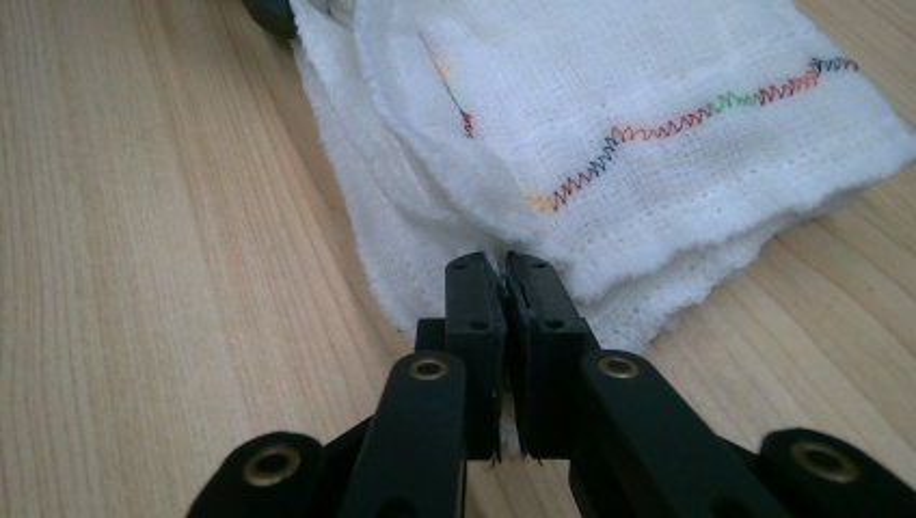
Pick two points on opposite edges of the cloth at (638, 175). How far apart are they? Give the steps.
Real size ~ 12.1 cm
Edges: (338, 175), (888, 175)
Size in pixels = 888 - 338 = 550 px
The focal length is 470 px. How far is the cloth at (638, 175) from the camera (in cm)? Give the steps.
Distance = focal length * real size / size in pixels = 470 * 12.1 / 550 = 10.3 cm
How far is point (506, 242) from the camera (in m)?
0.10
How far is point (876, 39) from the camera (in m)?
0.17
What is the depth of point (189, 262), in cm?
12.4
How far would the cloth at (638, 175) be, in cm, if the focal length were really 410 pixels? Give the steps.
Distance = focal length * real size / size in pixels = 410 * 12.1 / 550 = 9.0 cm
